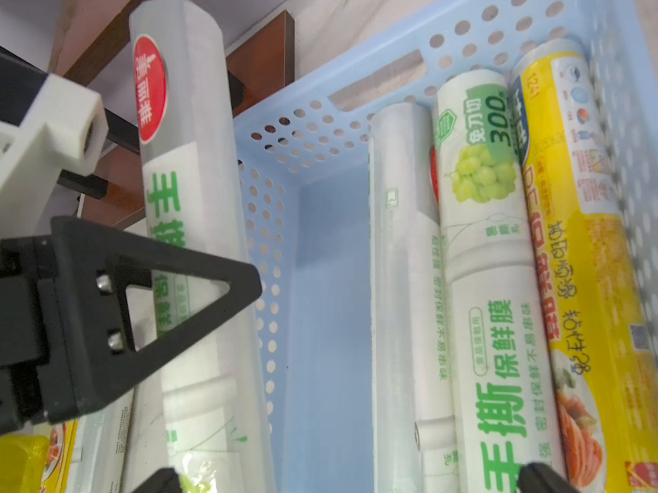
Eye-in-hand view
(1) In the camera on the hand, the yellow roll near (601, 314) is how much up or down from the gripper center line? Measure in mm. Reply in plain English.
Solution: Looks like 6mm up.
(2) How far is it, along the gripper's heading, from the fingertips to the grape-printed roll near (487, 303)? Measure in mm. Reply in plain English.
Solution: 94mm along the approach axis.
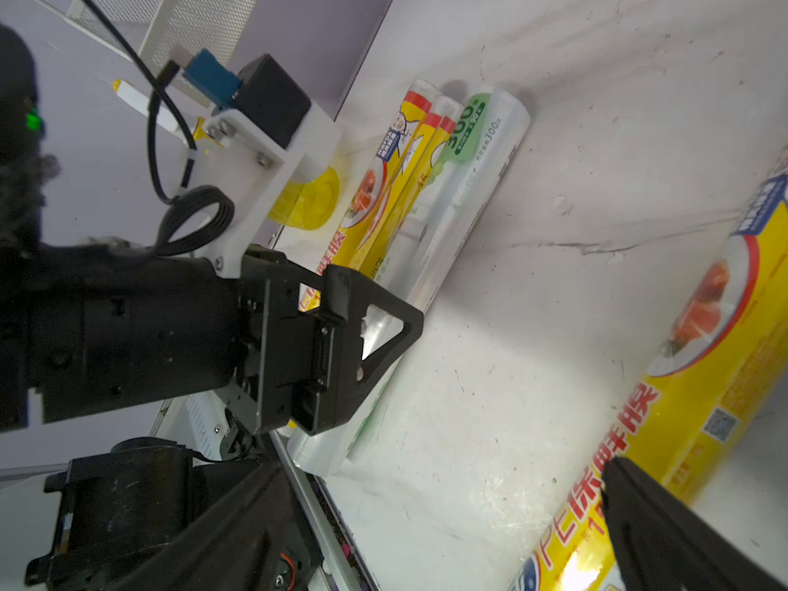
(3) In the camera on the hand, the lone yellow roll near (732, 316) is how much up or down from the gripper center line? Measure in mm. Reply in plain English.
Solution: Looks like 18mm up.
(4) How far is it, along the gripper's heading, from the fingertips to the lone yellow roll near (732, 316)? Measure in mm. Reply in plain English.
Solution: 54mm along the approach axis.
